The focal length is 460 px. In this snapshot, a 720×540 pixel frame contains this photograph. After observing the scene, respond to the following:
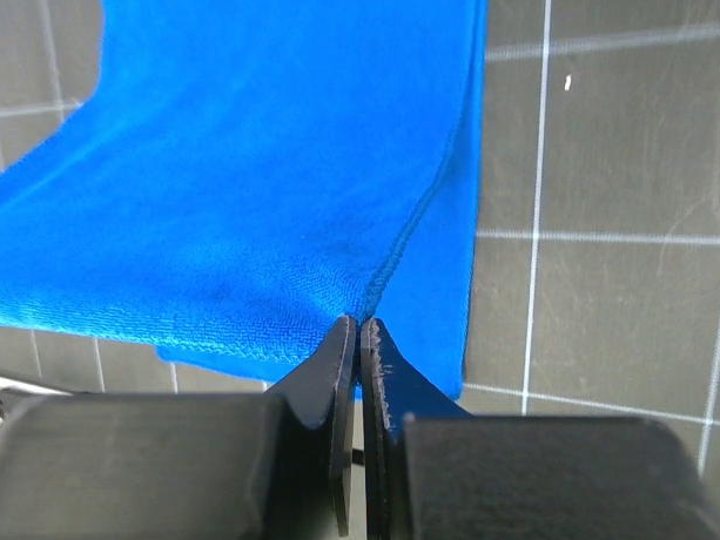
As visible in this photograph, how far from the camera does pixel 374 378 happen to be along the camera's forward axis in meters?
0.092

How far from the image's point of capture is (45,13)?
41.1 cm

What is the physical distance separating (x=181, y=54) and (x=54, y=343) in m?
0.355

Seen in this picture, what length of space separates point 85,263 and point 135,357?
0.933 feet

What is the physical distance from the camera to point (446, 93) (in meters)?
0.276

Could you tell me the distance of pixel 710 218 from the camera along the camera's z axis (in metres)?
0.249

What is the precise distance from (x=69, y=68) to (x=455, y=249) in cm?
38.0

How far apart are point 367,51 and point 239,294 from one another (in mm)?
194

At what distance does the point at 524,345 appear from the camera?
304 millimetres

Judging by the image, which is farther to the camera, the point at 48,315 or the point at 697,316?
the point at 697,316

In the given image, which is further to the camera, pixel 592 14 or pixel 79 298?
pixel 592 14

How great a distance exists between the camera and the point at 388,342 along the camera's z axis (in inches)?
4.53

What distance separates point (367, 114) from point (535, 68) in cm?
10.3

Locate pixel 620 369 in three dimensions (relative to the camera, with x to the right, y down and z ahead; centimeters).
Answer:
(16.3, 6.2, 28.3)

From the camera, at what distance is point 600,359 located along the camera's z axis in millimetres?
287

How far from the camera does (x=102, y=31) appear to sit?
0.390m

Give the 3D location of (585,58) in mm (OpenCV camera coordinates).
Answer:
(128, -121, 257)

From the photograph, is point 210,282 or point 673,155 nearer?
point 210,282

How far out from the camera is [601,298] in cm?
27.9

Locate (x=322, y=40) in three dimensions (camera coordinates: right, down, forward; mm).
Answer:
(-24, -150, 299)

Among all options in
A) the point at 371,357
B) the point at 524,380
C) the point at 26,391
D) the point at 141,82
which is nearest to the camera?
the point at 371,357

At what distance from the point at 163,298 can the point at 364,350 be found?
106 millimetres

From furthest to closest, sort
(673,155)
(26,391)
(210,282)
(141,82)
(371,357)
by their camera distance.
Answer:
(26,391) → (141,82) → (673,155) → (210,282) → (371,357)
